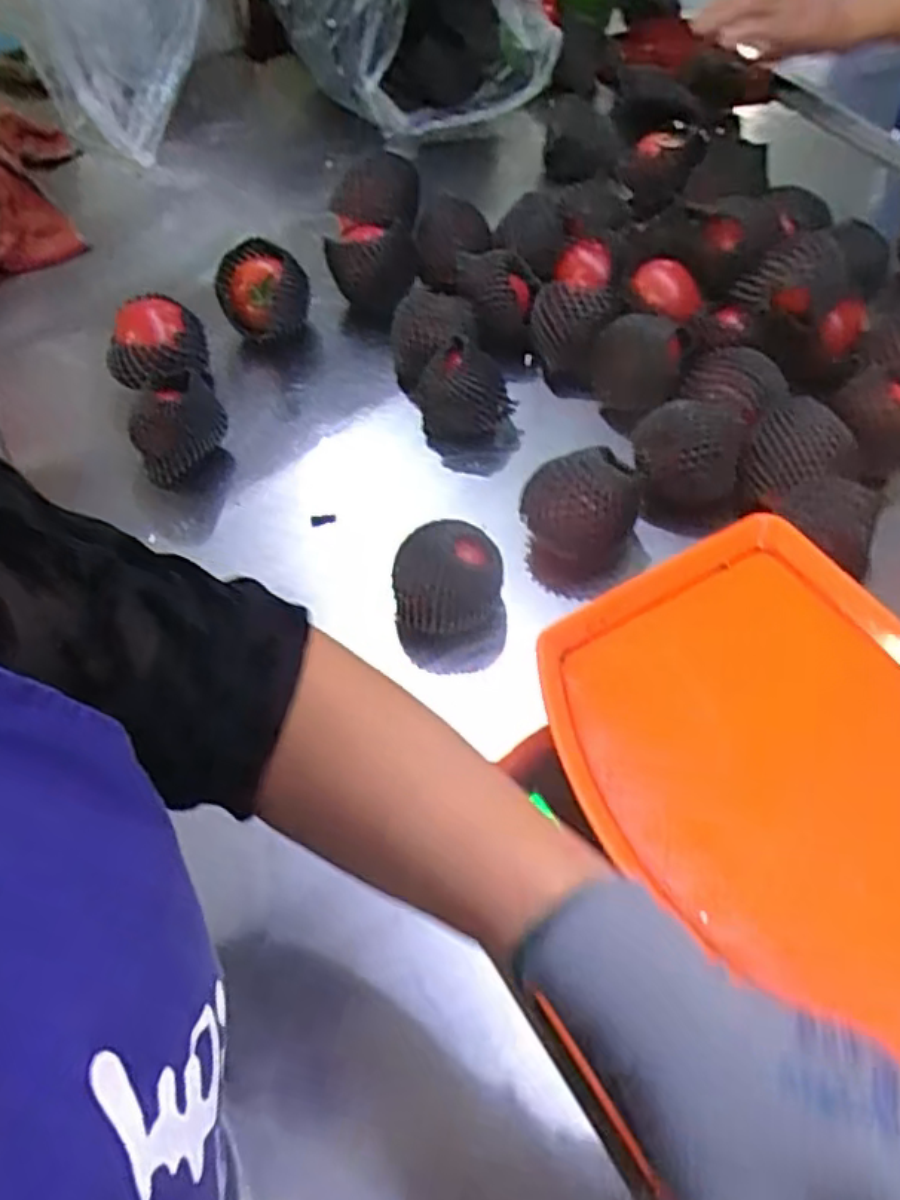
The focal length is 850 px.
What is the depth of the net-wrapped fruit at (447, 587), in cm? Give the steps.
Edge pixels: (447, 519), (447, 640)
True span ≈ 9.1 cm
Span in pixels = 640 - 519 = 121 px
Distance from the camera = focal length * true span / span in pixels = 850 * 9.1 / 121 = 63.9 cm
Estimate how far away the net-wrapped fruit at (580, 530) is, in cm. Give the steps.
Edge pixels: (576, 450), (575, 595)
True span ≈ 11.4 cm
Span in pixels = sqrt((576 - 575)^2 + (595 - 450)^2) = 145 px
Distance from the camera = focal length * true span / span in pixels = 850 * 11.4 / 145 = 66.8 cm
